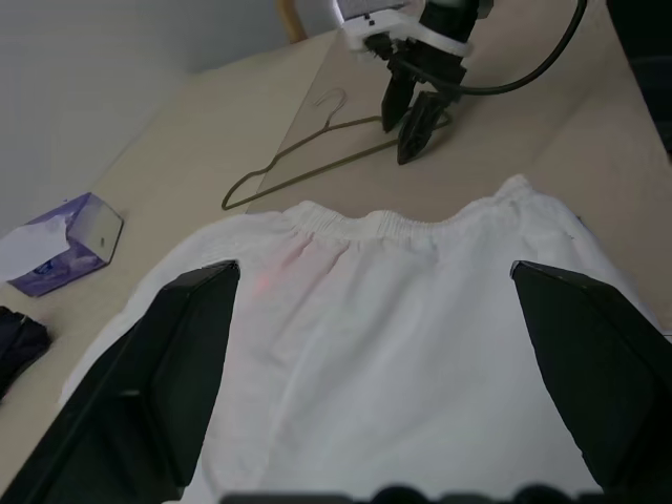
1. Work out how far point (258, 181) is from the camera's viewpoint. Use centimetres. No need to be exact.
about 49 centimetres
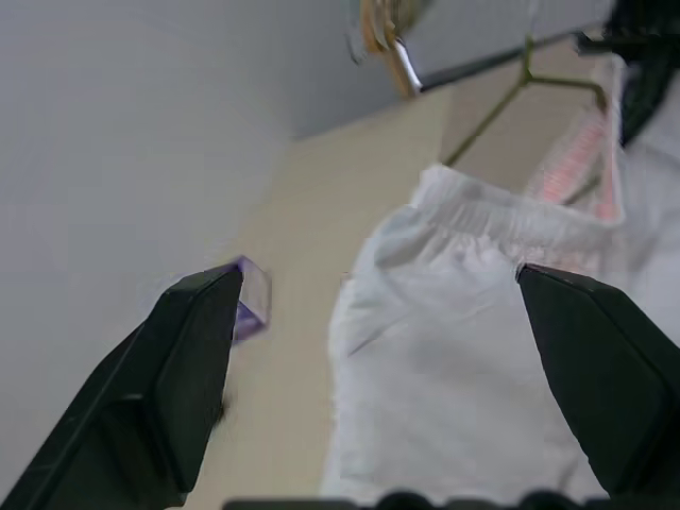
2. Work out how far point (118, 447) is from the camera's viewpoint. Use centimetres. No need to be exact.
about 6 centimetres
